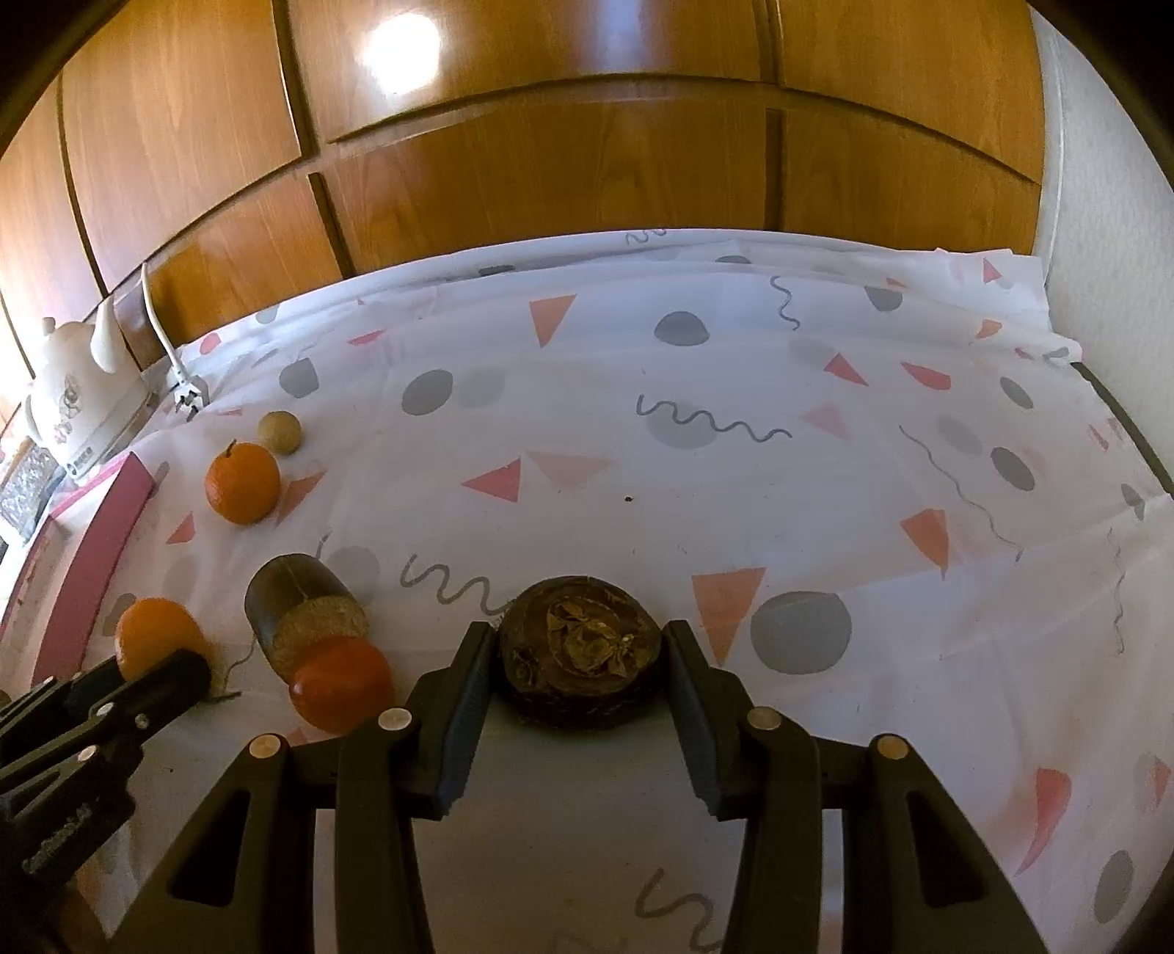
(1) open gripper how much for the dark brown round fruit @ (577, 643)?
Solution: roughly 40 mm
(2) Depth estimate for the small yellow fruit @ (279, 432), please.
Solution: roughly 196 mm
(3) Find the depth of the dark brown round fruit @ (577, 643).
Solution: roughly 104 mm
